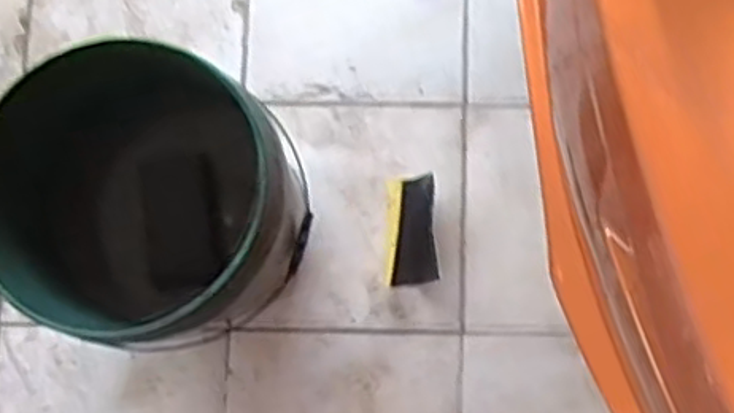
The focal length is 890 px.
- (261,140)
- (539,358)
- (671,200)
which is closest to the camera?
(671,200)

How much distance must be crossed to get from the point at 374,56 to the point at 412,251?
10.75 inches

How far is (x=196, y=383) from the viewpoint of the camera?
1157mm

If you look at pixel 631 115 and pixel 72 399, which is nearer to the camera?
pixel 631 115

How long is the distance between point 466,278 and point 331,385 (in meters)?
0.22

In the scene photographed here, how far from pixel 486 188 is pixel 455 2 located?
26.1cm

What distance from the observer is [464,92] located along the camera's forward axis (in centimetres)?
117.8

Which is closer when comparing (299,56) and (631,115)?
(631,115)

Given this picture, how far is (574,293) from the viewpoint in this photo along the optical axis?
0.74 metres

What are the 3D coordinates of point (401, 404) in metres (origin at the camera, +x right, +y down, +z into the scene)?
(0.044, 0.250, 1.134)

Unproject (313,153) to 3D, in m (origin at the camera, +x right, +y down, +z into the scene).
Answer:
(-0.069, -0.071, 1.189)

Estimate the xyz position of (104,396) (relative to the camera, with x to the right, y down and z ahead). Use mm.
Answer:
(-331, 241, 1179)

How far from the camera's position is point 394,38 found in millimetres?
1203

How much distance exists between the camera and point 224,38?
1224 millimetres

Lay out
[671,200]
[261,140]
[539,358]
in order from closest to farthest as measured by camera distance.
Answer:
[671,200]
[261,140]
[539,358]

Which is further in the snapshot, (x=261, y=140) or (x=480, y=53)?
(x=480, y=53)

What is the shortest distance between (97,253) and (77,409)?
223 millimetres

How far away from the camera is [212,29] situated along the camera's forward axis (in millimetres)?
1230

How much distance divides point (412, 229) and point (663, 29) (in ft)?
2.23

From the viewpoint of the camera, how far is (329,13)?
48.10 inches

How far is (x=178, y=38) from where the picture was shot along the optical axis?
1231 millimetres

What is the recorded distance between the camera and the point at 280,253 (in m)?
1.06

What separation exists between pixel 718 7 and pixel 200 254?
26.95 inches
